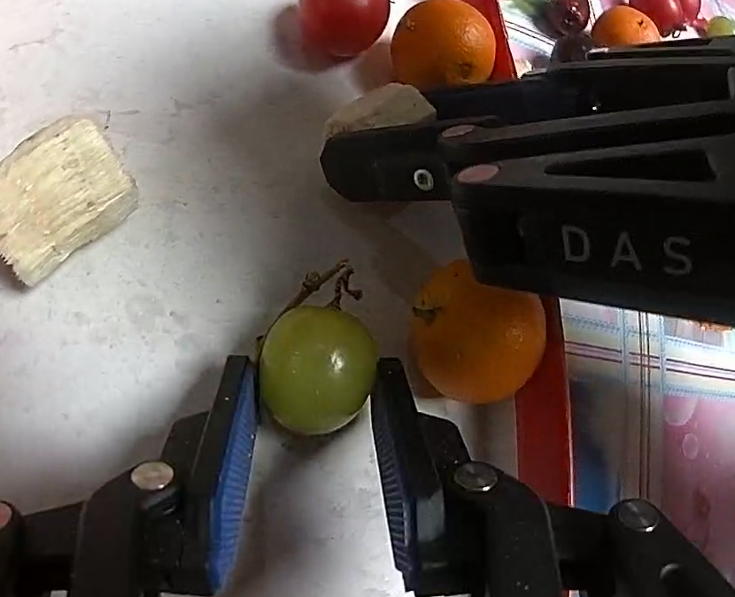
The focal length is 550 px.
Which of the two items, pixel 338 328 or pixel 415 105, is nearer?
pixel 338 328

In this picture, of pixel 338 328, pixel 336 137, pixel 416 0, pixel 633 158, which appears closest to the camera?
pixel 633 158

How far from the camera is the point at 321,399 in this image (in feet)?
0.363

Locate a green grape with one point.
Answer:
[318, 370]

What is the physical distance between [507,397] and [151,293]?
3.69 inches

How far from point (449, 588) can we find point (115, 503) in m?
0.049

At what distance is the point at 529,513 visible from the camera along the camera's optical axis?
7.3 cm

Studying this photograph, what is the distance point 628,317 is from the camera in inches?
7.02

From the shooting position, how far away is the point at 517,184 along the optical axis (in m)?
0.073

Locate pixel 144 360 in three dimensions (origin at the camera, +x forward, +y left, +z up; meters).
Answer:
(0.119, 0.051, -0.015)

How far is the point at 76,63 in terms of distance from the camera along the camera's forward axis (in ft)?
0.447

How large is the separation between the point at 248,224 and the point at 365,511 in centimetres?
7.8

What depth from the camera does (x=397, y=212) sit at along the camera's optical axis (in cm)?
15.5

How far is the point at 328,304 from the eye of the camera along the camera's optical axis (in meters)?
0.137

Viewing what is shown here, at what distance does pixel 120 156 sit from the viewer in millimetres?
133

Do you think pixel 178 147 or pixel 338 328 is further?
pixel 178 147

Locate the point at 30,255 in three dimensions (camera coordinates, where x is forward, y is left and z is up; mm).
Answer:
(101, 72, 8)

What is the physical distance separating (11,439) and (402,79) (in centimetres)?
15.1
